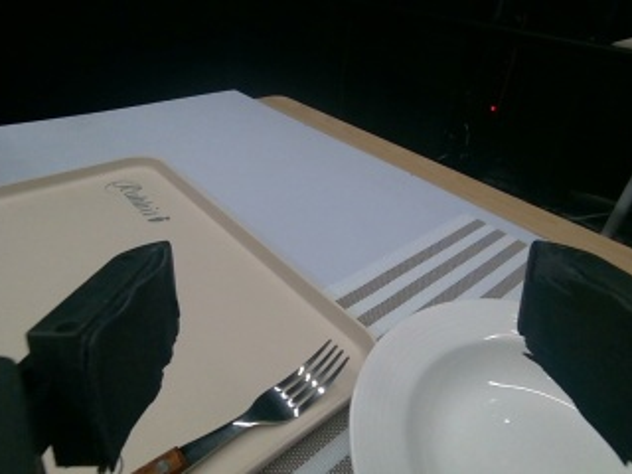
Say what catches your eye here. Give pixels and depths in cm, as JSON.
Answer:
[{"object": "plate", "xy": [486, 405], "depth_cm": 25.1}]

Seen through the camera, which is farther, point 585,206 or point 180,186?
point 585,206

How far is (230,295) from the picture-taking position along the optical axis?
32.3cm

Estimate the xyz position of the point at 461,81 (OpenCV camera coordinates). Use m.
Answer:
(0.567, -0.606, 1.679)

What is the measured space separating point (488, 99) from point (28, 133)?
166.5 centimetres

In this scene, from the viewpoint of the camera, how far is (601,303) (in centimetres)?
7.2

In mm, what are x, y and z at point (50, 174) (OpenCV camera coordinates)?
(-272, -64, 434)

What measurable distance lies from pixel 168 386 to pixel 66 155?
37.4 centimetres

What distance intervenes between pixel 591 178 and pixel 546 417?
1.60 m

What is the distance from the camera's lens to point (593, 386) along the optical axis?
0.244 feet

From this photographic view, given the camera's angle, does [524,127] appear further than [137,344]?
Yes

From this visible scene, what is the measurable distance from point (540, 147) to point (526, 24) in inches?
17.22

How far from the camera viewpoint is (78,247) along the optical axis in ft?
1.17

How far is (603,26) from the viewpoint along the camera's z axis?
51.10 inches

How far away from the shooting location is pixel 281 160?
53.4 centimetres

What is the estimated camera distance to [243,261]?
1.174 feet

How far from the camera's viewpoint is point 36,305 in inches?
11.83

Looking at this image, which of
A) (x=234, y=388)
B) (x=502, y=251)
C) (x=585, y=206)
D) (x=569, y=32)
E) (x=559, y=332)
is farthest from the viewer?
(x=585, y=206)
